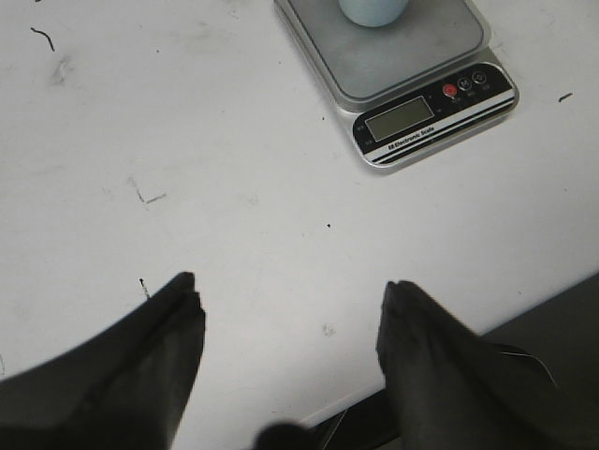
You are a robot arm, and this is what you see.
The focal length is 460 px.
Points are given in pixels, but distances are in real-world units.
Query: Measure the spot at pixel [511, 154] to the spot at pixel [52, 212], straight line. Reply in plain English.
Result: distance from the spot at pixel [511, 154] to the spot at pixel [52, 212] is roughly 0.380 metres
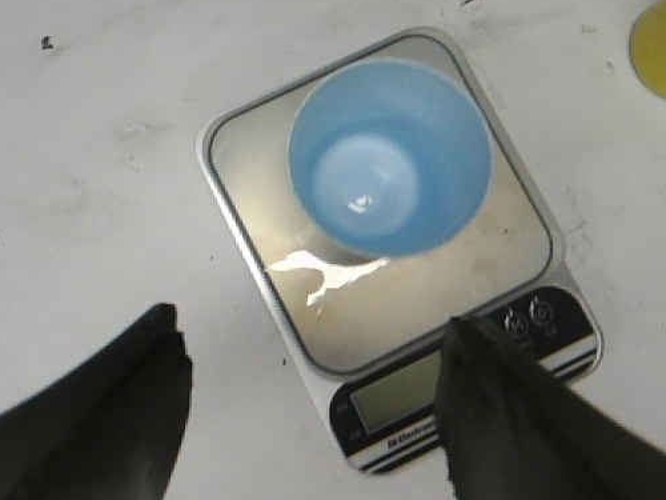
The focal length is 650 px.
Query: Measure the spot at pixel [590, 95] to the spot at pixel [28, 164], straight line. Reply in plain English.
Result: distance from the spot at pixel [590, 95] to the spot at pixel [28, 164] is roughly 0.310 metres
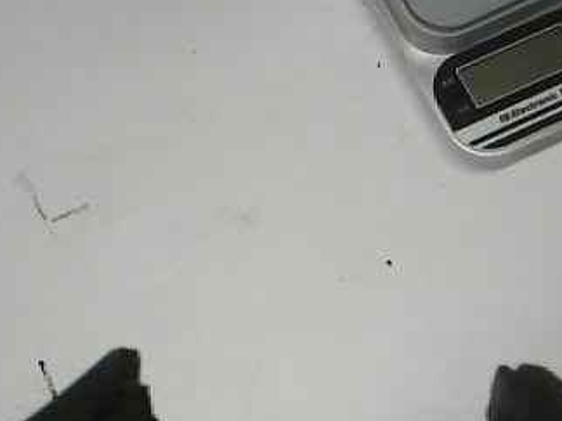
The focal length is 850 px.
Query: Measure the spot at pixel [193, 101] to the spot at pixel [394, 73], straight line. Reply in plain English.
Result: distance from the spot at pixel [193, 101] to the spot at pixel [394, 73] is roughly 0.095 metres
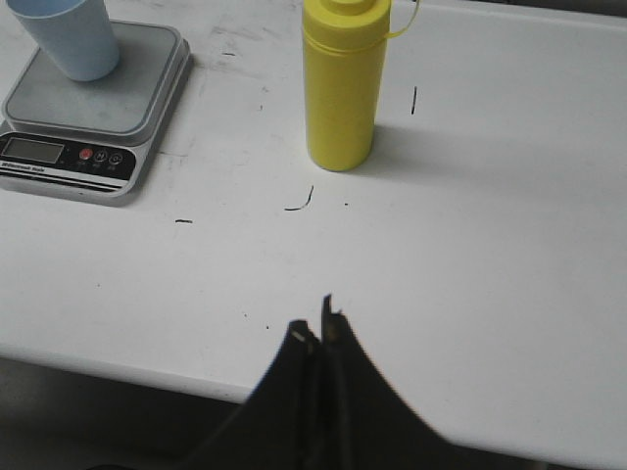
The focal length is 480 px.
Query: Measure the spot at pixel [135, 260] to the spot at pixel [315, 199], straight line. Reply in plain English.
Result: distance from the spot at pixel [135, 260] to the spot at pixel [315, 199] is roughly 0.166 metres
